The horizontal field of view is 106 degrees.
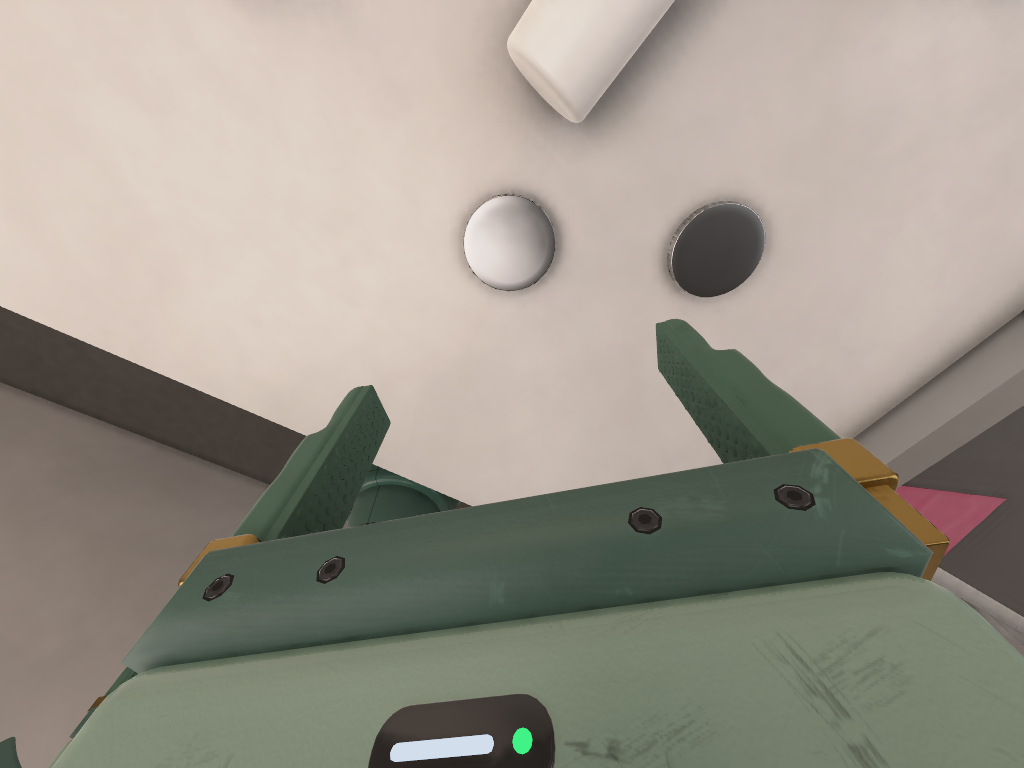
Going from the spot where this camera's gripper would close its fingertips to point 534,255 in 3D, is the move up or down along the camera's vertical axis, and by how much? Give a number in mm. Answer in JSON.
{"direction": "up", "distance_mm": 127}

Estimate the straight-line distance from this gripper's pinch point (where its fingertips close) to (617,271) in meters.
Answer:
0.303

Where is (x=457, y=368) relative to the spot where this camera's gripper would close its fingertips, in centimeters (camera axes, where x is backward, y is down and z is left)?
(-31.4, -1.6, 6.7)

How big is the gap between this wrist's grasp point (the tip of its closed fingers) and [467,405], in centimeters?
34.7

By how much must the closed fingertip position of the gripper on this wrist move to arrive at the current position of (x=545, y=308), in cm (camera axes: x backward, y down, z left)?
(-27.7, -8.1, -3.7)

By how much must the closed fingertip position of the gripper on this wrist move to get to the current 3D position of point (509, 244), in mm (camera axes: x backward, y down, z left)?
(-231, -136, 3)

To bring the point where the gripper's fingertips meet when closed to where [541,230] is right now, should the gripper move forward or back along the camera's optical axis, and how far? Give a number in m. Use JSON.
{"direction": "forward", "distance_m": 0.225}

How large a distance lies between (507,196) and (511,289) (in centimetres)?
8.9

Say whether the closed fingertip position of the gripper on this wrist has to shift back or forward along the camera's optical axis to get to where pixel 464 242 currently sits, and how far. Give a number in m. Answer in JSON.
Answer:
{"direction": "forward", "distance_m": 0.230}

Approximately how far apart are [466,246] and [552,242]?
86mm

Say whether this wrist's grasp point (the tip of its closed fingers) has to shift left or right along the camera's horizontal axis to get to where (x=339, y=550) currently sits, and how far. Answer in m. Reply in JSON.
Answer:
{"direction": "left", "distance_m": 0.030}

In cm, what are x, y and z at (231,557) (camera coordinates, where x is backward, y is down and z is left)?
(-7.0, 3.2, 5.1)

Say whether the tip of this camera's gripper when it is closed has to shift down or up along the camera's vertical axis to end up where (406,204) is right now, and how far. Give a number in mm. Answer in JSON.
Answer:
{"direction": "up", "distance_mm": 173}

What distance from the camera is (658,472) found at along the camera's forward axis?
0.550 m

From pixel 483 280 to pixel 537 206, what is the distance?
89 mm

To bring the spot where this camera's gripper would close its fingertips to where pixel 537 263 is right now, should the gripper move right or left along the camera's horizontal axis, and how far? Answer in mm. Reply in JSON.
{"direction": "right", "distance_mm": 25}

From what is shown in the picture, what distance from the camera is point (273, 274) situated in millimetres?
411

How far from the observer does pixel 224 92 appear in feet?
1.092

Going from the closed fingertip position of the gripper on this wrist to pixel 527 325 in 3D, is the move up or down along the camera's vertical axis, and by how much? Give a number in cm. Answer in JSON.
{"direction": "up", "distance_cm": 6.4}

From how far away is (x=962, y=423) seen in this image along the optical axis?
17.45 inches
